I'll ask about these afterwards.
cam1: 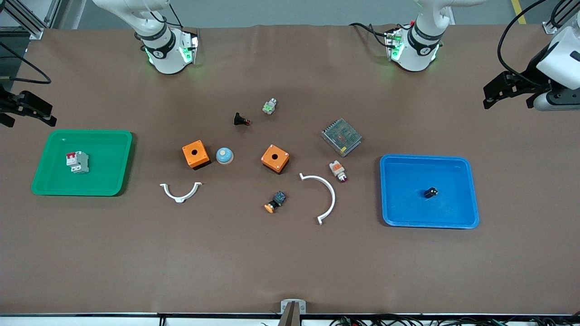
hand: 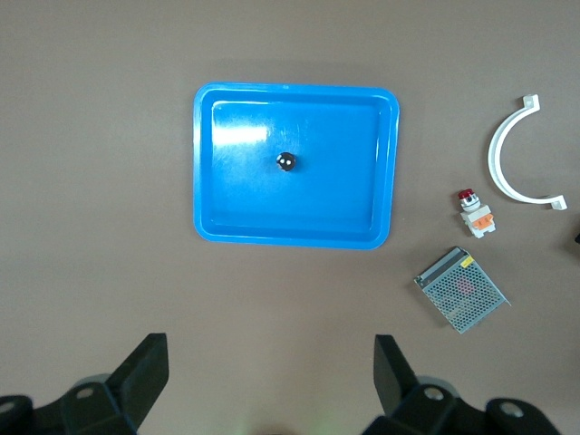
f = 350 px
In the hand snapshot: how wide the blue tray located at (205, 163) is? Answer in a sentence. The true width of the blue tray located at (205, 163) is 33.1 centimetres.
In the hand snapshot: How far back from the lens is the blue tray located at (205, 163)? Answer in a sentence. The distance between the lens and the blue tray located at (205, 163) is 59.7 centimetres.
